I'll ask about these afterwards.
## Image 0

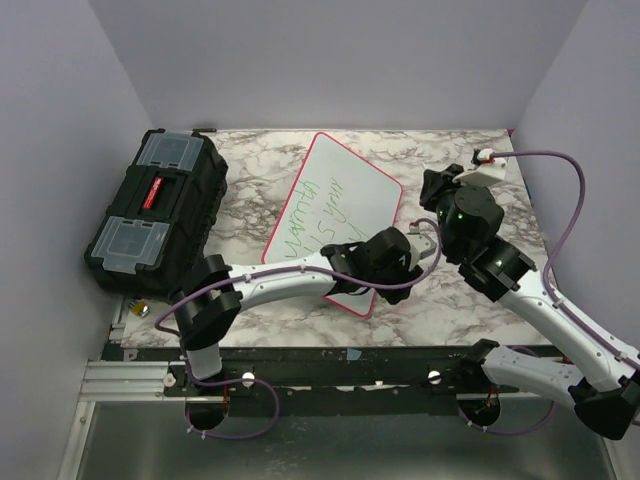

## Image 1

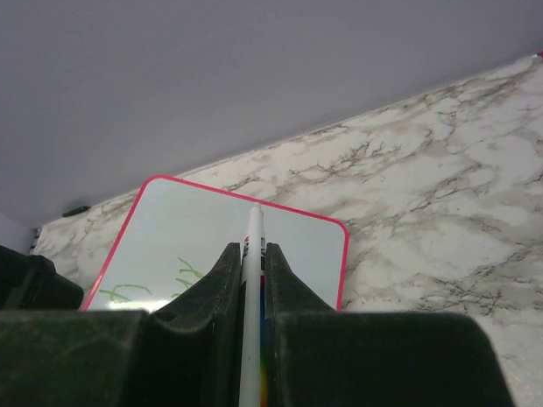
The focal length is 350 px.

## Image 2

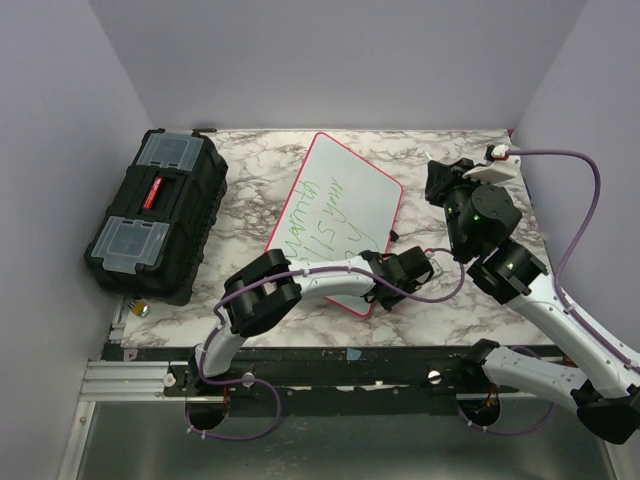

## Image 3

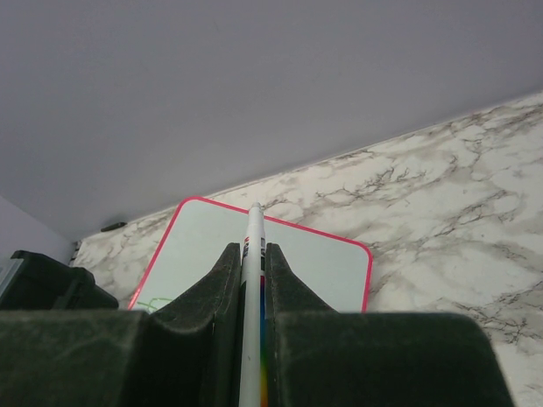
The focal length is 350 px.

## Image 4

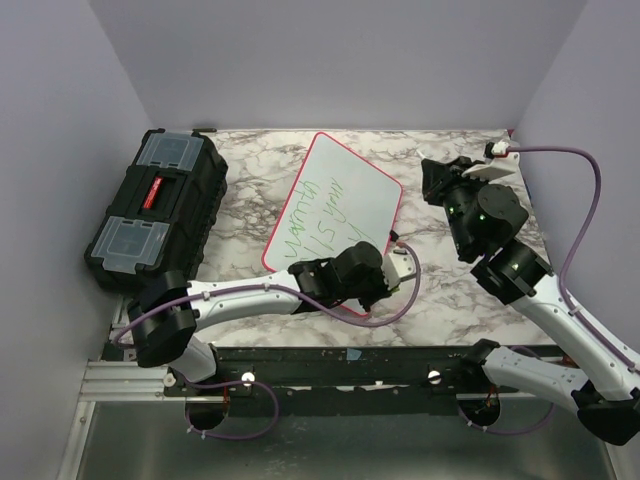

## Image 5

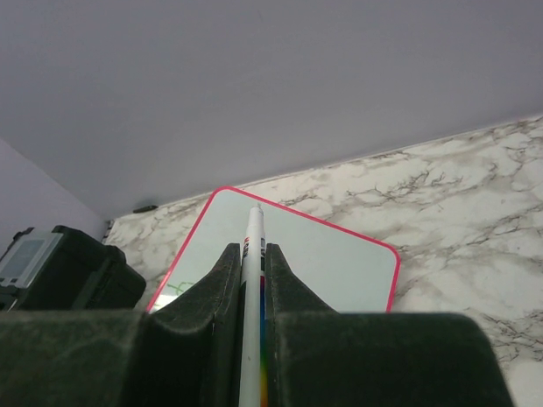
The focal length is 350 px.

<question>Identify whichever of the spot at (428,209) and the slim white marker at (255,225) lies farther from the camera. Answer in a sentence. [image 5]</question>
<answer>Of the spot at (428,209) and the slim white marker at (255,225), the more distant from the viewpoint is the spot at (428,209).</answer>
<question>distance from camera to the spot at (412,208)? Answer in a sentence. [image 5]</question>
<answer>The z-distance from the camera to the spot at (412,208) is 58 cm.</answer>
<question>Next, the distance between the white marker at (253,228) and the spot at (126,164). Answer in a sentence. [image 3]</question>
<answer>The segment joining the white marker at (253,228) and the spot at (126,164) has a length of 65 cm.</answer>
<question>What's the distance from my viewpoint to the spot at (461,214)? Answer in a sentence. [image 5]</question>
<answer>The camera is separated from the spot at (461,214) by 54 cm.</answer>
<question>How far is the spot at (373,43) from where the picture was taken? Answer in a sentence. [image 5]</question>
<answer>The range from the camera to the spot at (373,43) is 54 cm.</answer>
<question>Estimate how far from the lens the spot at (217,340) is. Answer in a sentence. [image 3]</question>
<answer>Looking through the camera, the spot at (217,340) is about 7 cm away.</answer>
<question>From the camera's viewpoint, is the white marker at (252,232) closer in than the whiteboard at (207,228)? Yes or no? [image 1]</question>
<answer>Yes.</answer>
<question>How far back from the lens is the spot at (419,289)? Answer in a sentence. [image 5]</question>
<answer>The camera sees the spot at (419,289) at a depth of 49 cm.</answer>
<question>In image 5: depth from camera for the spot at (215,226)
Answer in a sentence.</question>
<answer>In camera coordinates, the spot at (215,226) has a depth of 51 cm.</answer>
